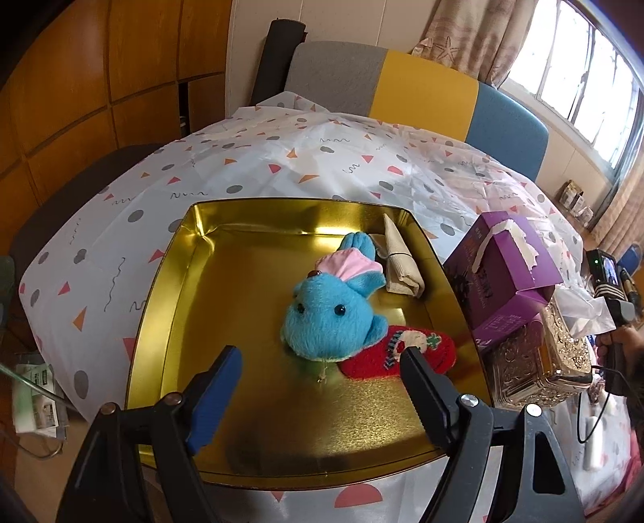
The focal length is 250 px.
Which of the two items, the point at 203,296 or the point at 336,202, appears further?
the point at 336,202

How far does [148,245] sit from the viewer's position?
277mm

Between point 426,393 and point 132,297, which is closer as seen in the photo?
point 426,393

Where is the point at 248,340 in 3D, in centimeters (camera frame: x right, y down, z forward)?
(-6.5, 5.4, 21.7)

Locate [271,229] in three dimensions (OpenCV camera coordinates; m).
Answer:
(-0.062, -0.066, 0.310)

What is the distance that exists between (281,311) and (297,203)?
131 millimetres

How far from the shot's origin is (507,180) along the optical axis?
1.760 feet

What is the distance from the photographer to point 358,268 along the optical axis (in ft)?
0.722

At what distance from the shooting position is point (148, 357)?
6.19 inches

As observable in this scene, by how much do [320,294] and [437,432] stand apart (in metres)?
0.129

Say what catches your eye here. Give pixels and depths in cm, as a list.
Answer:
- gold tray (250, 322): 22.8 cm
- blue plush (326, 317): 17.8 cm

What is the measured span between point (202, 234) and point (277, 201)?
0.349 ft

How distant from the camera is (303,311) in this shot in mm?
183

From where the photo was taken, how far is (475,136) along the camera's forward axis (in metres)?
0.678

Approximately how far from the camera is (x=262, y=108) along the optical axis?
2.376 ft

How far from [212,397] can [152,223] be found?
339 mm

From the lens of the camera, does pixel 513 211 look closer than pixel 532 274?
No

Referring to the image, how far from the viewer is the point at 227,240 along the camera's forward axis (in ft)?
0.970
